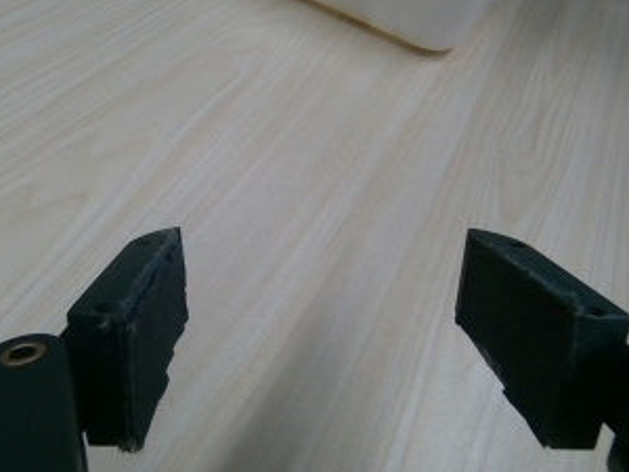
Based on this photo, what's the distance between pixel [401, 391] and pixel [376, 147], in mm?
About 124 mm.

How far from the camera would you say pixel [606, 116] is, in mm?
About 288 mm.

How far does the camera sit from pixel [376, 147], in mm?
About 237 mm.

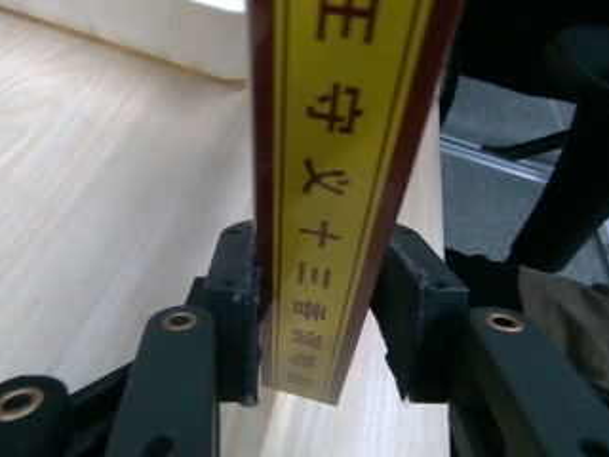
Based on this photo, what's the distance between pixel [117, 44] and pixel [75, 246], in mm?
About 166 mm.

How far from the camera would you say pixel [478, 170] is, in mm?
About 1297 mm.

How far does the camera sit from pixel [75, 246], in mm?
About 175 mm.

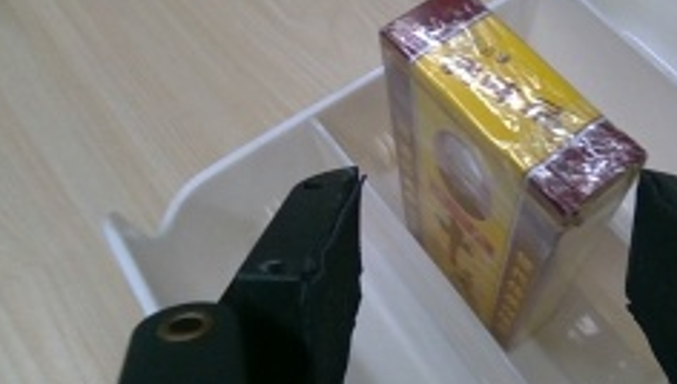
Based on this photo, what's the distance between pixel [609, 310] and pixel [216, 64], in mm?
About 201 mm.

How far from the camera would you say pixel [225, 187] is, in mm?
About 217 mm.

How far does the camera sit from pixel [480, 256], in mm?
About 173 mm.

